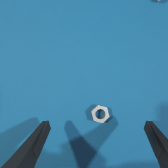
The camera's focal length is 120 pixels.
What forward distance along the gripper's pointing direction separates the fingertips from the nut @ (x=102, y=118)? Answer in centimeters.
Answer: 1.8 centimeters
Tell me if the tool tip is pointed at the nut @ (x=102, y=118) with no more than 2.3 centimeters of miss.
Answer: Yes
